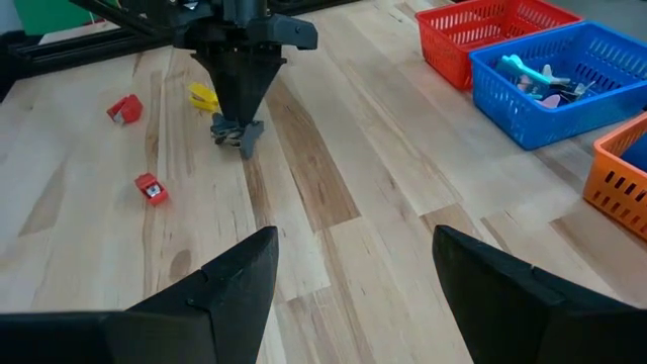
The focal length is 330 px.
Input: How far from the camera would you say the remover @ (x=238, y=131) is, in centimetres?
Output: I'd estimate 33.9 centimetres.
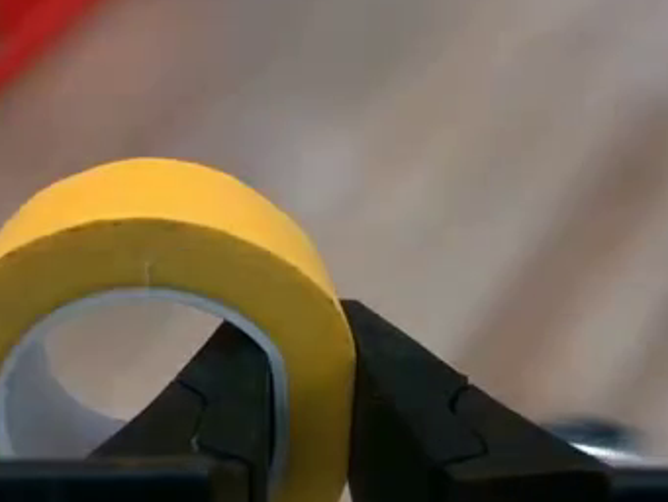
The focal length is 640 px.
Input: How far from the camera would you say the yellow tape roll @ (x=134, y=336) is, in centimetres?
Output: I'd estimate 20.1 centimetres.
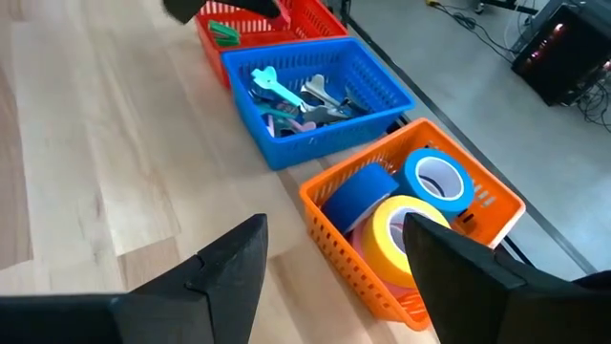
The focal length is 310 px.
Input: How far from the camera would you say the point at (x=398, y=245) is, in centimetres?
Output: I'd estimate 21.8 centimetres.
